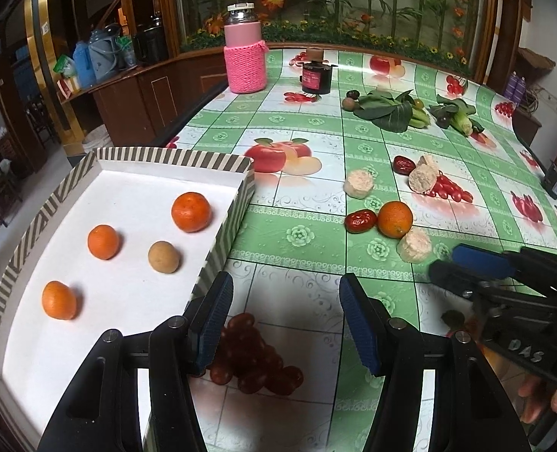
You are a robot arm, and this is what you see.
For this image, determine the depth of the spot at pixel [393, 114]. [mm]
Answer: 303 millimeters
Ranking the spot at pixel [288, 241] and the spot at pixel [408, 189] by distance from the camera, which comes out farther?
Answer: the spot at pixel [408, 189]
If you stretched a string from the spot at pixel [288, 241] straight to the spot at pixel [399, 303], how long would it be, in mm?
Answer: 102 millimeters
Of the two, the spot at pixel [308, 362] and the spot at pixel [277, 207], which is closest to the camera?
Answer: the spot at pixel [308, 362]
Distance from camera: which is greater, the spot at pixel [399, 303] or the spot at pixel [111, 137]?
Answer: the spot at pixel [111, 137]
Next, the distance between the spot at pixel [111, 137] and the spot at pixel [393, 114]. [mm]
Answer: 1699 millimeters
